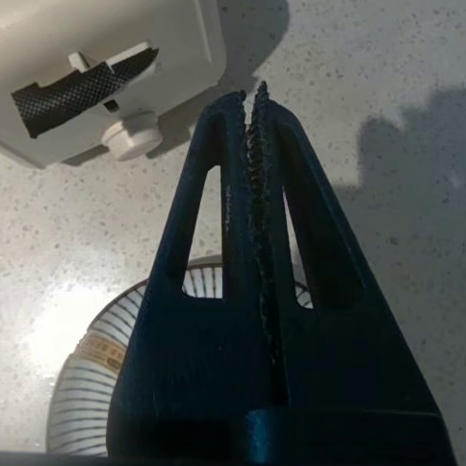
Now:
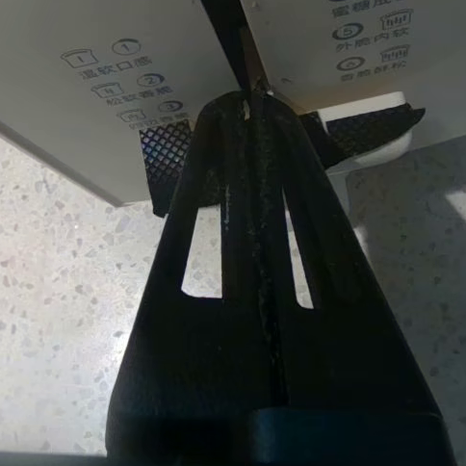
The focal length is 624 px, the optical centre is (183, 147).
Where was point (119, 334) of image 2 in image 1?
[57, 245]
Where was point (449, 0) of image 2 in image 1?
[168, 45]
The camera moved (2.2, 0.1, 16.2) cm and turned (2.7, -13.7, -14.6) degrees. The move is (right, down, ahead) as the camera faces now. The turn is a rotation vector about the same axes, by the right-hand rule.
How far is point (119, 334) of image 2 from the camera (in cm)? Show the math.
Match in image 1: (57, 245)
Lens distortion: small
With the camera's turn undone = (57, 245) rotated by (-2.7, 13.7, 14.6) degrees = (182, 257)
Disparity in y = 257 − 334 = -77 px
Pixels from centre = 257 − 147 = 110 px
Depth = (focal length × move down − pixels from centre × move ahead) ÷ disparity = (624 × 0.1 − 110 × 16.2) ÷ (-77) = (62.4 − 1782) ÷ (-77) = -1719.6 ÷ (-77) = 22.3 cm
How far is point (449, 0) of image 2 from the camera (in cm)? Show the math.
Match in image 1: (168, 45)
Lens distortion: small
With the camera's turn undone = (168, 45) rotated by (-2.7, 13.7, 14.6) degrees = (341, 91)
Disparity in x = 341 − 449 = -108 px
Pixels from centre = 341 − 183 = 158 px
Depth = (focal length × move right − pixels from centre × move ahead) ÷ disparity = (624 × 2.2 − 158 × 16.2) ÷ (-108) = (1372.8 − 2559.6) ÷ (-108) = -1186.8 ÷ (-108) = 11.0 cm
